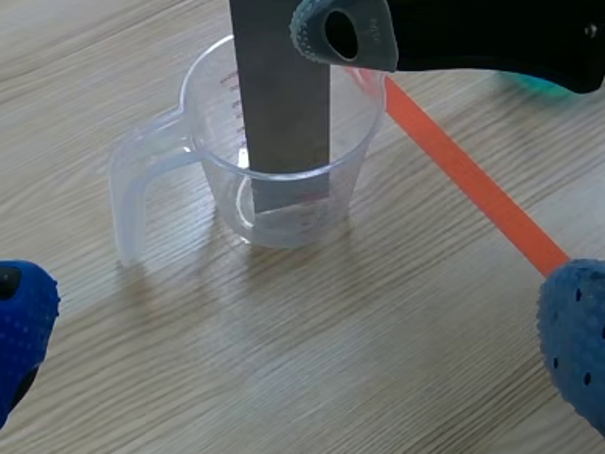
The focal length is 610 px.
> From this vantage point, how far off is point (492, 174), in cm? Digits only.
36.9
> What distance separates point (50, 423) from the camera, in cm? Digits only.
27.9
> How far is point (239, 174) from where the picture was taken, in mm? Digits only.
265
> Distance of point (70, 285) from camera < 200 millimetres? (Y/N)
N
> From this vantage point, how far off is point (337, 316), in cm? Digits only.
31.7
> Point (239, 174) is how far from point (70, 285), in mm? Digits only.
122
